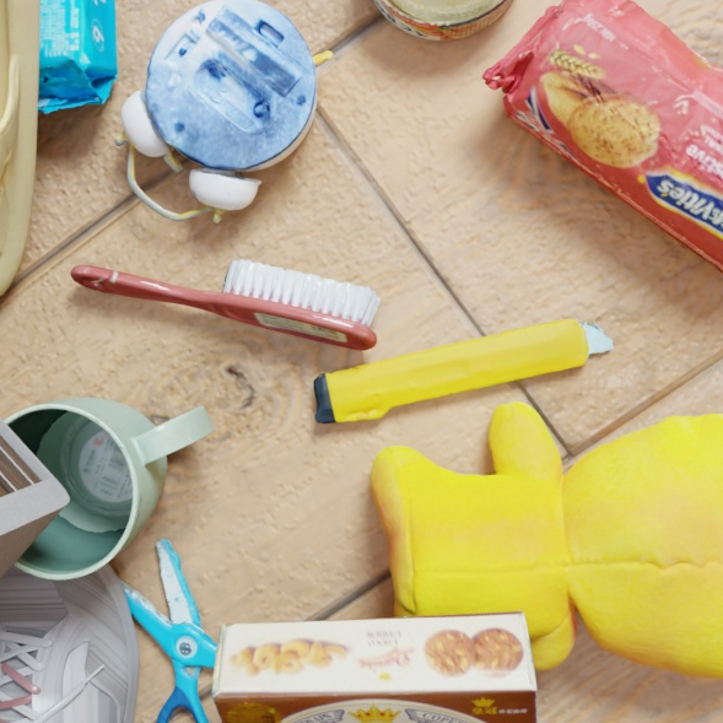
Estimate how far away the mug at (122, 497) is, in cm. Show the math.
Edges: (7, 424), (211, 424)
True size across the line of sight ≈ 10.6 cm
Size in the image = 211 - 7 = 204 px
Focal length ≈ 1130 px
Distance = focal length · true size / size in the image = 1130 · 10.6 / 204 = 58.7 cm
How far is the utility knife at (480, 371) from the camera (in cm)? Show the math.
Edges: (316, 405), (607, 335)
True size across the line of sight ≈ 15.8 cm
Size in the image = √((607 - 316)² + (405 - 335)²) = 299 px
Distance = focal length · true size / size in the image = 1130 · 15.8 / 299 = 59.7 cm
